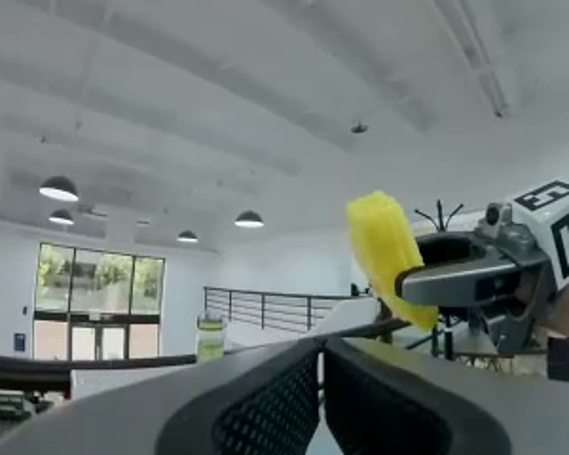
From pixel 395,116 to the corn cob at 380,253 it is 4.39 metres.
The distance from the camera to the corn cob at 380,253 is 0.21 metres.
In the real scene, pixel 492,50 and pixel 112,145 are separated by 5.67 metres, point to point.
In terms of distance to the camera, between pixel 315,241 and pixel 112,145 the larger belongs to pixel 315,241.
In this image, the depth of pixel 365,239 is roughly 0.21 metres.
